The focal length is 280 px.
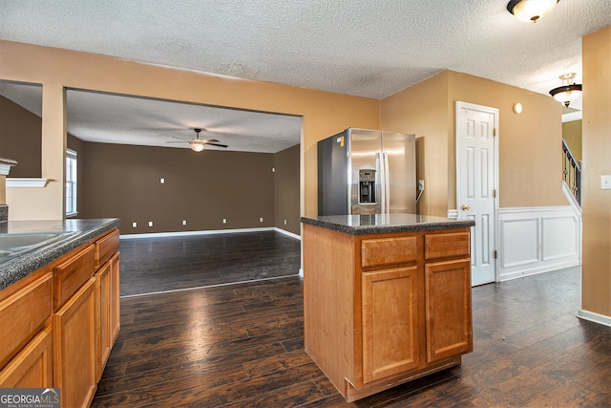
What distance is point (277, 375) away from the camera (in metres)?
1.69

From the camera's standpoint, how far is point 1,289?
68 cm

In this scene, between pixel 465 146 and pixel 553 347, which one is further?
pixel 465 146

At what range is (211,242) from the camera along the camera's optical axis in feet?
21.9

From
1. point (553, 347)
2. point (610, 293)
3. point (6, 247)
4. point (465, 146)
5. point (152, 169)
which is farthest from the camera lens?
point (152, 169)

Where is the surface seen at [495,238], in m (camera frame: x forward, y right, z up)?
(3.42, 2.30, -0.42)

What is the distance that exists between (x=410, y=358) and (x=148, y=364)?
5.28 ft

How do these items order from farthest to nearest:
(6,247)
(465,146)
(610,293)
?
(465,146), (610,293), (6,247)

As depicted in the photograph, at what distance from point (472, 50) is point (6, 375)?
365cm

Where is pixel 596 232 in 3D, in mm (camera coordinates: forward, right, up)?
(2451, 2528, -249)

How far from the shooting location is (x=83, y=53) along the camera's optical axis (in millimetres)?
2787

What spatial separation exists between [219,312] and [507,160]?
3.80 meters

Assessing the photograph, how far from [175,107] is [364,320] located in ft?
13.7

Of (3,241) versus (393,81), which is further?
(393,81)

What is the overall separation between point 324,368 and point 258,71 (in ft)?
9.78

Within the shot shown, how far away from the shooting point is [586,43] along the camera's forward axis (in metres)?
2.51

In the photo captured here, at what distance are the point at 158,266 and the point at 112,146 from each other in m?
4.53

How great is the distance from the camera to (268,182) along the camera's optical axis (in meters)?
8.81

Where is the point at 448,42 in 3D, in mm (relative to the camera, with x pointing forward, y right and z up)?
(2592, 1313, 1484)

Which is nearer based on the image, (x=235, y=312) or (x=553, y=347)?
(x=553, y=347)

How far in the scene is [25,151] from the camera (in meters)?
4.24

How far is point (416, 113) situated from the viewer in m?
3.54

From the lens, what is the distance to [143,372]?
1.72m
